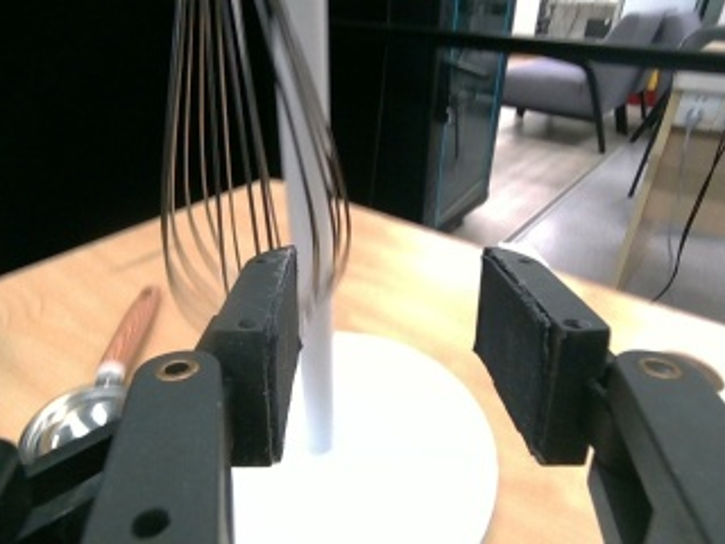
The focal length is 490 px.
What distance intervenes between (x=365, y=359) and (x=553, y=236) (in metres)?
1.86

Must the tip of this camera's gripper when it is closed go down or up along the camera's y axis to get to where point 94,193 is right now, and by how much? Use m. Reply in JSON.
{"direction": "up", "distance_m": 0.192}

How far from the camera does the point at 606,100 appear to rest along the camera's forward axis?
2955 mm

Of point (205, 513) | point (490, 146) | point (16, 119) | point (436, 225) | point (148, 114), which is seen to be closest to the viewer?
point (205, 513)

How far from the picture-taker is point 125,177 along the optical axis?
120.9 centimetres

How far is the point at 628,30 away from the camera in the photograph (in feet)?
9.13

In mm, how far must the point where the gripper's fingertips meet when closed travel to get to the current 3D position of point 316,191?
106

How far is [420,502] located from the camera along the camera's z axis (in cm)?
26.5

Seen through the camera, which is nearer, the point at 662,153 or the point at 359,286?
the point at 359,286

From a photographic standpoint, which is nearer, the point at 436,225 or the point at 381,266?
the point at 381,266

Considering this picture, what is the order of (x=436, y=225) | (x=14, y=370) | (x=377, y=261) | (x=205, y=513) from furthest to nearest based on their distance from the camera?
(x=436, y=225), (x=377, y=261), (x=14, y=370), (x=205, y=513)

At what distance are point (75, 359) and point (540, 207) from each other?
7.269ft

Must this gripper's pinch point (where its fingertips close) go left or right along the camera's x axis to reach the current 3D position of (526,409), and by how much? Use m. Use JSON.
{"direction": "right", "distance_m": 0.019}

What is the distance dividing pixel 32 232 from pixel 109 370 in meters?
0.94

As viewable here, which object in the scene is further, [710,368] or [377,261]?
[377,261]

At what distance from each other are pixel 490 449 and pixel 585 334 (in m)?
0.25

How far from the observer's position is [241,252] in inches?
20.57

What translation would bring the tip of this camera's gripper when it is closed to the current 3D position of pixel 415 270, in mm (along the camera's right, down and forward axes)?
(45, -8, 383)

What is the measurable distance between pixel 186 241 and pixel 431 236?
0.28 meters

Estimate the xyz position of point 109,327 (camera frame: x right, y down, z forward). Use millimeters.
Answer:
(-213, 47, 413)

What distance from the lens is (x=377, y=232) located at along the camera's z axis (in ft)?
1.86

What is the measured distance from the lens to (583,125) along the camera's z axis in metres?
3.51

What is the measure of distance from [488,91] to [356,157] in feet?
2.50

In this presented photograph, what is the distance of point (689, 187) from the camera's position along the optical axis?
1.31 meters

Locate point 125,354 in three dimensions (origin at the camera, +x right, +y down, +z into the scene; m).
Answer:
(-0.173, 0.061, 0.359)

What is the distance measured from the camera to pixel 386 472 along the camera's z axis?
0.28 m

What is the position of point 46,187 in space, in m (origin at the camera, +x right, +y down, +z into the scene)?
(-0.694, -0.187, 1.073)
